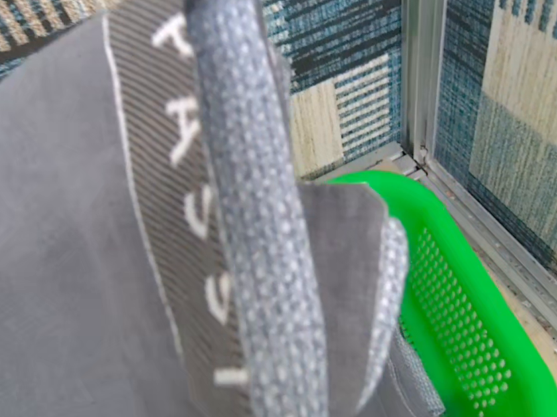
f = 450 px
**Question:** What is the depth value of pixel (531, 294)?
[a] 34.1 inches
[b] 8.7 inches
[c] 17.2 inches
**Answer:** [c]

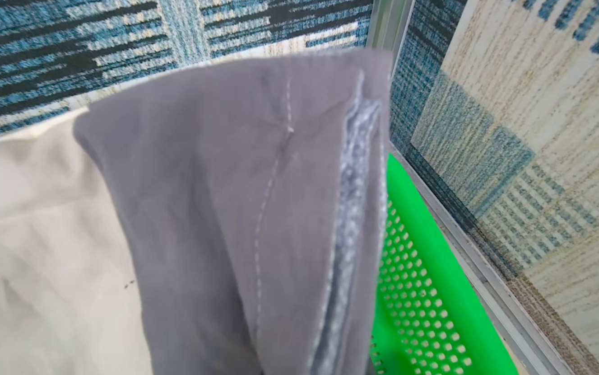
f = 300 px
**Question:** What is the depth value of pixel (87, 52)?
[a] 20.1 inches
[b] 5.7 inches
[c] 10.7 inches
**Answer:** [c]

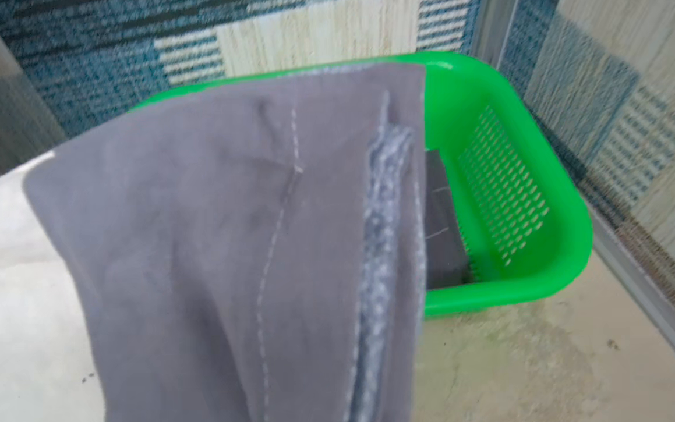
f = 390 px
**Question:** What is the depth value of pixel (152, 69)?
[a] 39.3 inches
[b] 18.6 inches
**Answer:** [b]

